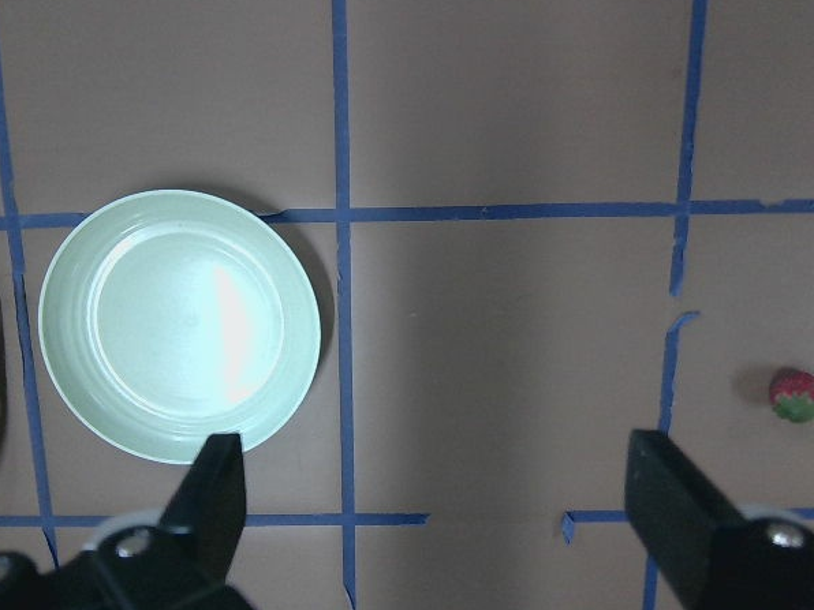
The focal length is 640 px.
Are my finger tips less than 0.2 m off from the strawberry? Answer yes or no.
no
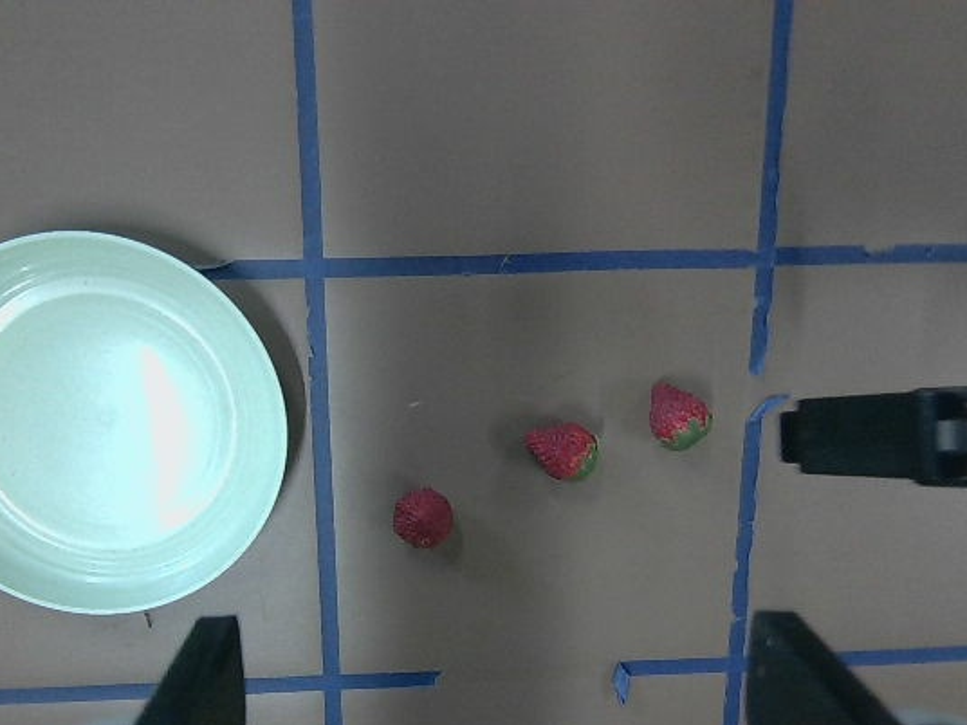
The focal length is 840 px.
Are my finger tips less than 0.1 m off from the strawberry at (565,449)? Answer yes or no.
no
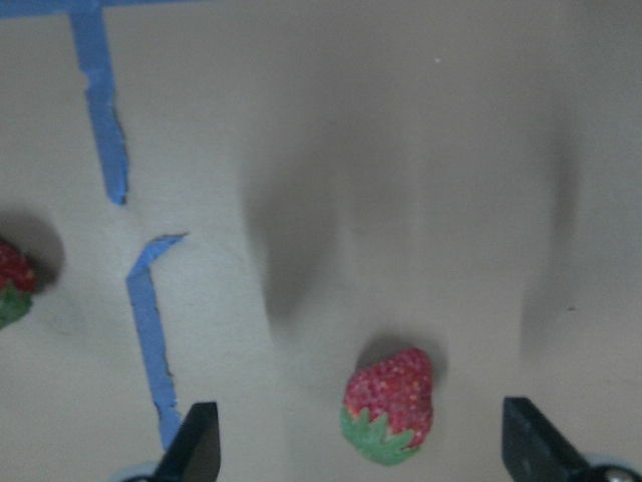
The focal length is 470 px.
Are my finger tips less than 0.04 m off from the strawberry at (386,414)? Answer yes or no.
yes
